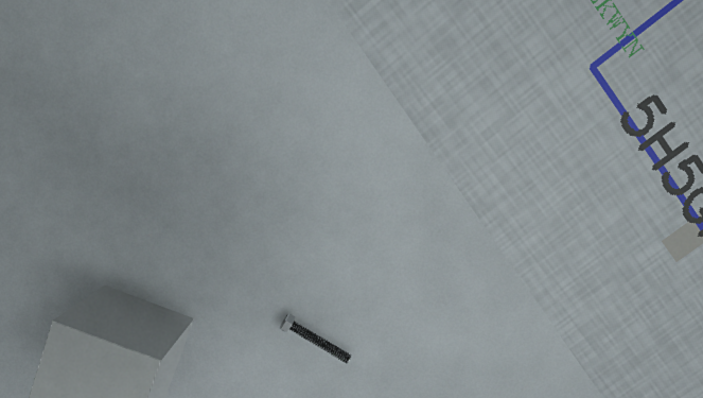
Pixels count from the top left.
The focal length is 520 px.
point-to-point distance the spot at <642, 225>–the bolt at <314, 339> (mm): 157
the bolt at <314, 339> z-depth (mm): 238
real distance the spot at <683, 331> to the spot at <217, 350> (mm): 219
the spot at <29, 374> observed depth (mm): 246
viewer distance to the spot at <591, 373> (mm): 247
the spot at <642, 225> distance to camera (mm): 236
